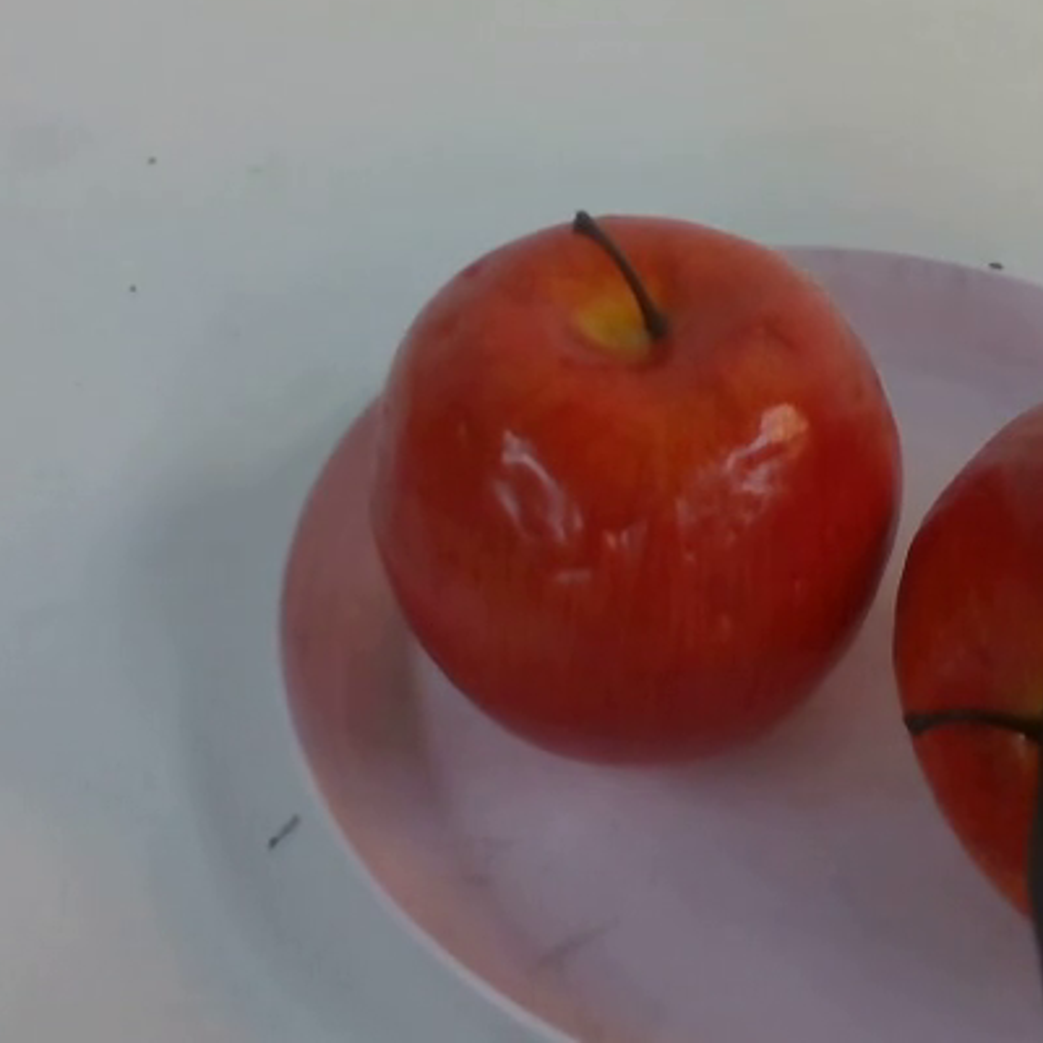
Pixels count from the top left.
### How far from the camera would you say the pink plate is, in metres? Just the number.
0.233

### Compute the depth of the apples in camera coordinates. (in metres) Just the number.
0.206

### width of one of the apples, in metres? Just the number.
0.075

